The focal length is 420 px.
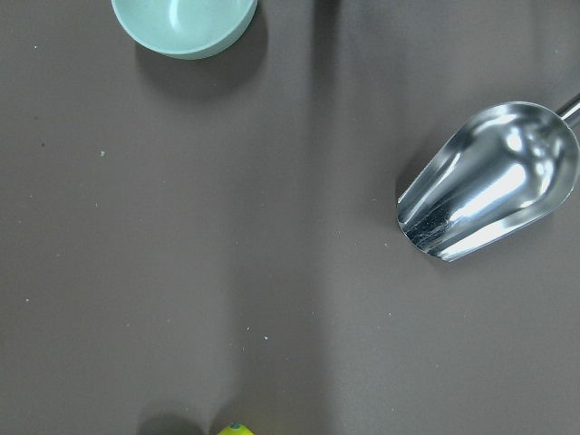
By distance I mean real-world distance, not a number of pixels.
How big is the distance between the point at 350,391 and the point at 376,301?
87 millimetres

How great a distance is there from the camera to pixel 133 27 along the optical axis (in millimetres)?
372

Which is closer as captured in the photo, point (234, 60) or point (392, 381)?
point (392, 381)

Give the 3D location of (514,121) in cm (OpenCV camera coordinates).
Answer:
(18.3, -7.7, 34.3)

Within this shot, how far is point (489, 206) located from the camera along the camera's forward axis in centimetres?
35.0

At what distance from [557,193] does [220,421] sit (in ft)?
1.189

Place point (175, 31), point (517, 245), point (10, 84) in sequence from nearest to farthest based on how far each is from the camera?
point (517, 245), point (175, 31), point (10, 84)

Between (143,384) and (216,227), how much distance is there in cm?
17.4

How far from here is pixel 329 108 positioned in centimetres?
39.4

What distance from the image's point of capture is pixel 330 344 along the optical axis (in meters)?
0.391

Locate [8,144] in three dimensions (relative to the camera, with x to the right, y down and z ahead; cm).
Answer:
(-29.9, -7.6, 44.2)

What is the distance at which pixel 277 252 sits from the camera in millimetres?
399

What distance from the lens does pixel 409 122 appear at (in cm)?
38.3

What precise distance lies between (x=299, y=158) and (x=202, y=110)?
108mm

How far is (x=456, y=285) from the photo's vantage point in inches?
14.77

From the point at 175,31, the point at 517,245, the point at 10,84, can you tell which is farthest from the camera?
the point at 10,84

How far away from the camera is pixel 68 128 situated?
0.432 meters

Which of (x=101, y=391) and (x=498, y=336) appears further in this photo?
(x=101, y=391)

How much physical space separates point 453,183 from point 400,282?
0.100m

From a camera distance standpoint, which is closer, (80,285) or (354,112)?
(354,112)

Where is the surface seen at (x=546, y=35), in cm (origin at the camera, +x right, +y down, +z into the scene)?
(22.4, -15.9, 36.7)

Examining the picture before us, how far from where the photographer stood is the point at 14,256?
0.439 m

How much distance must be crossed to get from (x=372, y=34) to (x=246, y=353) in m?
0.323
